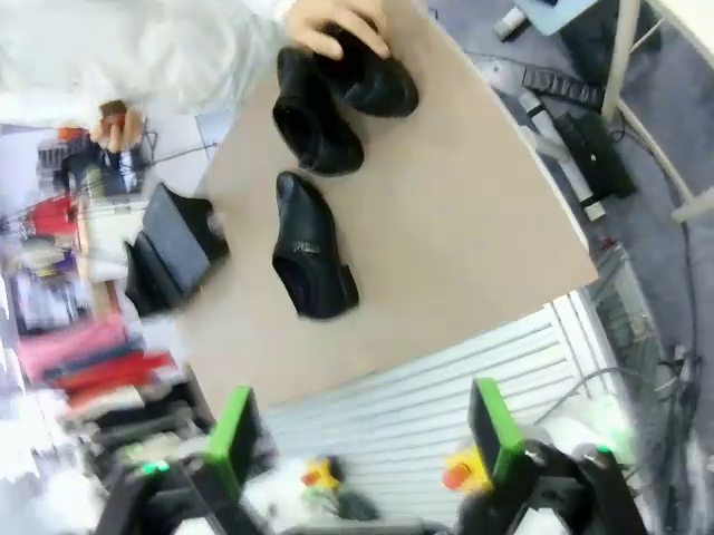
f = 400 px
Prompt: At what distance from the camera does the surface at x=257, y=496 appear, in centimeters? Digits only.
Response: 99.2

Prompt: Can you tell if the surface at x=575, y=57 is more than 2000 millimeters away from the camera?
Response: nope

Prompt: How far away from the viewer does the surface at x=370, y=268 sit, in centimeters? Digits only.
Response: 61.7

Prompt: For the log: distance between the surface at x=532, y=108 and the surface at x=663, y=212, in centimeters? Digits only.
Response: 49.5

